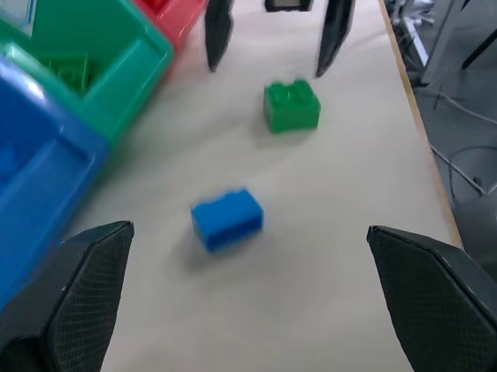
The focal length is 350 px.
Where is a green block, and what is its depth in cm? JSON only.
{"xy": [292, 106], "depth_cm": 23.1}
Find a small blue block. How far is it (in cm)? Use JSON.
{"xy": [225, 220], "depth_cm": 17.3}
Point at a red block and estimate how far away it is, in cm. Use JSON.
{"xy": [176, 17], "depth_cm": 28.8}
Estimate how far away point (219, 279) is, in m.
0.17
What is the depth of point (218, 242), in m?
0.18
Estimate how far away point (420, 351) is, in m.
0.07
